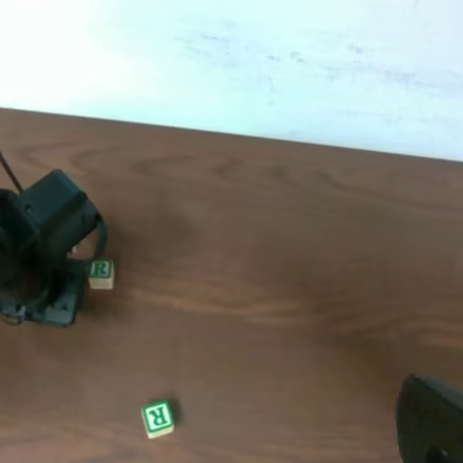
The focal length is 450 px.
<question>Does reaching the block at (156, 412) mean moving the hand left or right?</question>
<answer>Pretty sure it's left.</answer>
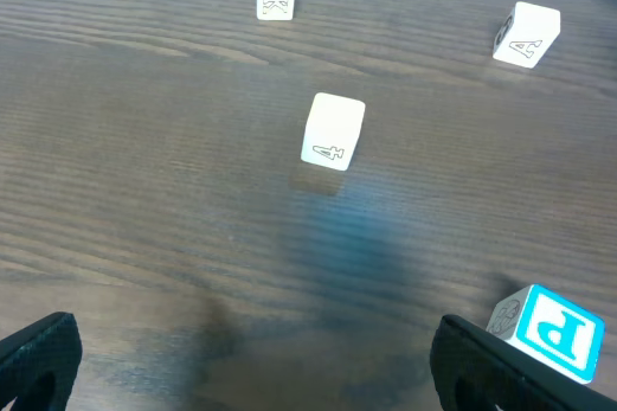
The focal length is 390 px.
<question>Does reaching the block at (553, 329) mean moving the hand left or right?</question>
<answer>Pretty sure it's right.</answer>
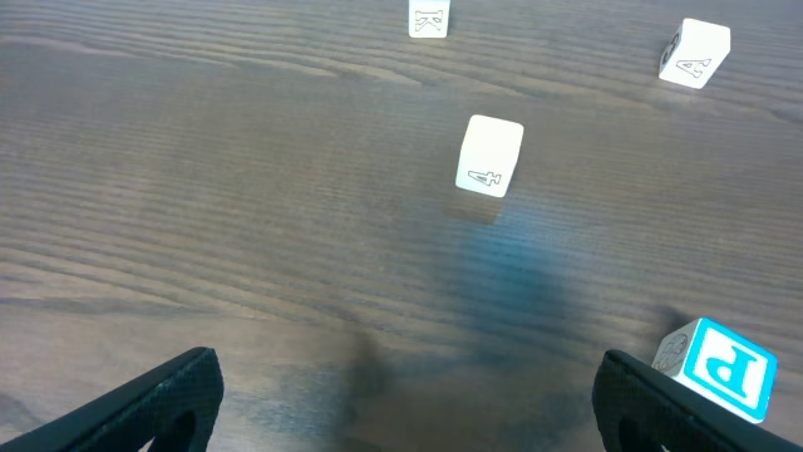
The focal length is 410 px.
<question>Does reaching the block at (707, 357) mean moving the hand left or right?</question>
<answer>Pretty sure it's right.</answer>
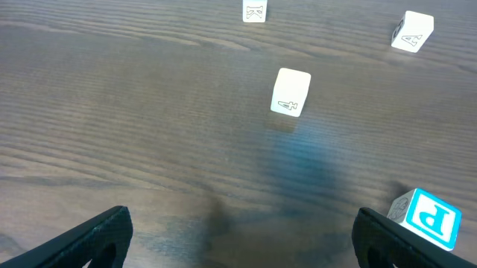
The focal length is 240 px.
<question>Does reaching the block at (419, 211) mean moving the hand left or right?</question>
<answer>Pretty sure it's right.</answer>
